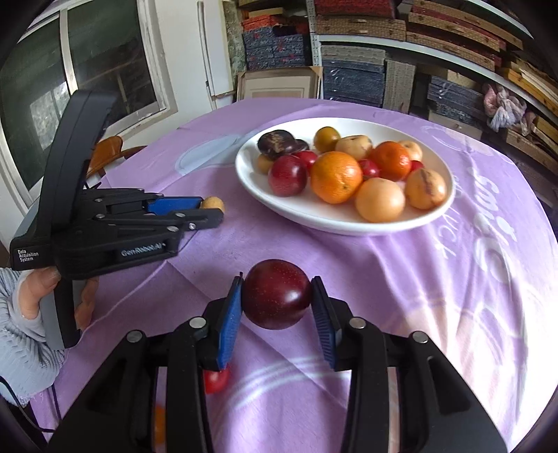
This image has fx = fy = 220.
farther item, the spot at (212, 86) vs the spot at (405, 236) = the spot at (212, 86)
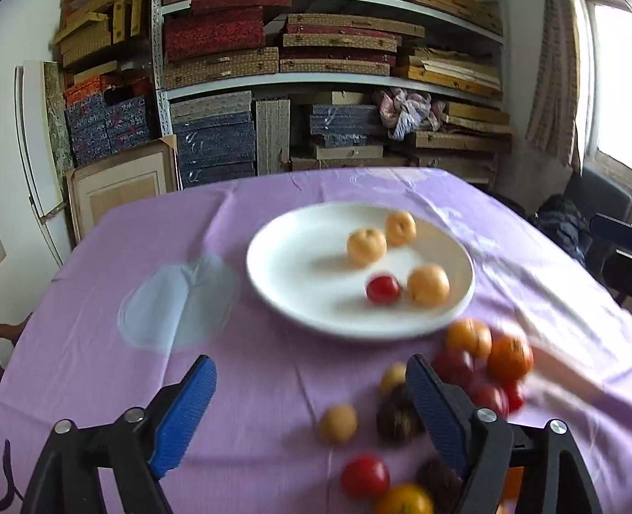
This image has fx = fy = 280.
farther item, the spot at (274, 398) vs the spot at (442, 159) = the spot at (442, 159)
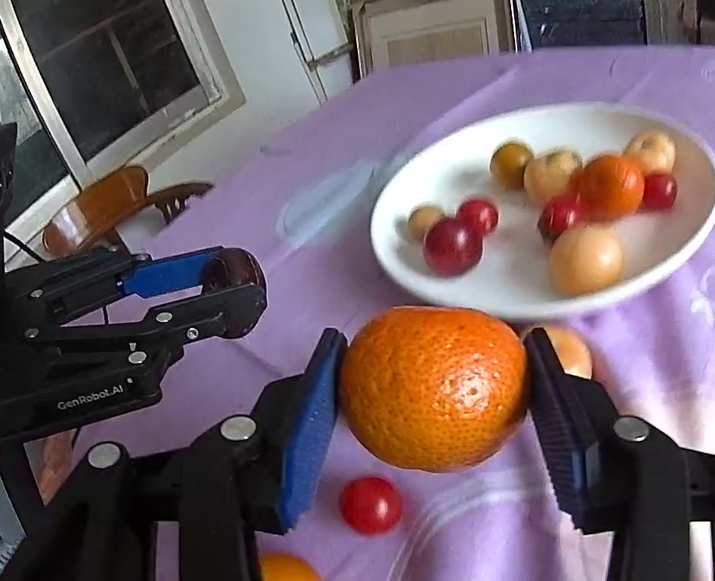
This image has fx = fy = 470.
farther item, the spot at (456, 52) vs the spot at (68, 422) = the spot at (456, 52)
